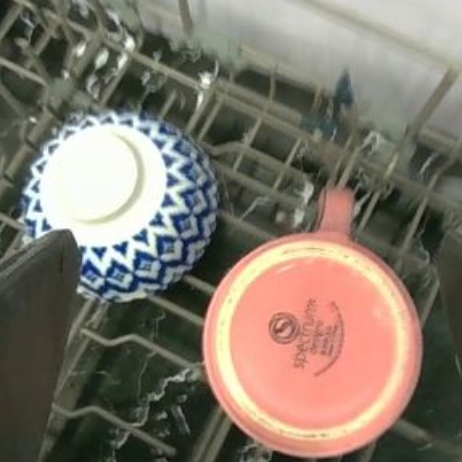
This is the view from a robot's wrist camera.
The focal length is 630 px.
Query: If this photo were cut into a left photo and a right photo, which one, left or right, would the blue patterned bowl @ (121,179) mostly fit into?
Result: left
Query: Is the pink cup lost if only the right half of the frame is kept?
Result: no
